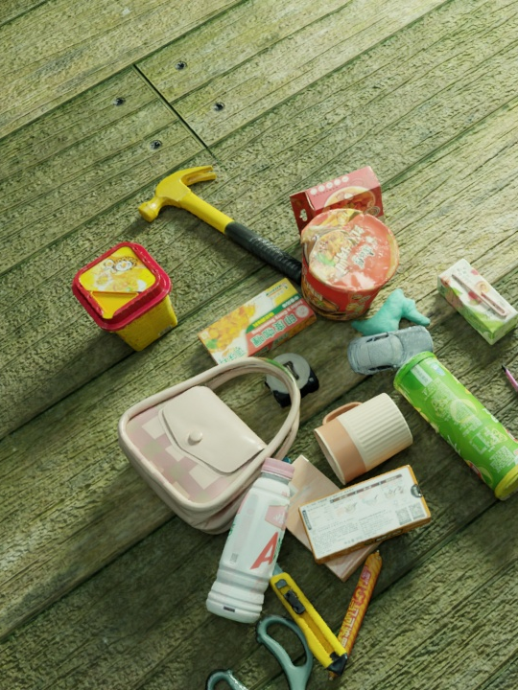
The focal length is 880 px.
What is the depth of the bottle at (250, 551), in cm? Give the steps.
Opposite edges: (277, 459), (230, 619)
Actual span ≈ 20.8 cm
Apparent span = √((277 − 230)² + (619 − 459)²) = 167 px
Distance = focal length × actual span ÷ apparent span = 880 × 20.8 ÷ 167 = 109.6 cm
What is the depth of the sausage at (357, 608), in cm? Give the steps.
Opposite edges: (378, 550), (343, 647)
Actual span ≈ 12.6 cm
Apparent span = √((378 − 343)² + (647 − 550)²) = 103 px
Distance = focal length × actual span ÷ apparent span = 880 × 12.6 ÷ 103 = 107.7 cm
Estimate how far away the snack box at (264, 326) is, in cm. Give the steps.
Opposite edges: (211, 356), (302, 298)
Actual span ≈ 15.6 cm
Apparent span = √((302 − 211)² + (356 − 298)²) = 108 px
Distance = focal length × actual span ÷ apparent span = 880 × 15.6 ÷ 108 = 127.1 cm
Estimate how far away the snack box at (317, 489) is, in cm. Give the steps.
Opposite edges: (291, 464), (377, 545)
Actual span ≈ 15.2 cm
Apparent span = √((377 − 291)² + (545 − 464)²) = 118 px
Distance = focal length × actual span ÷ apparent span = 880 × 15.2 ÷ 118 = 113.4 cm
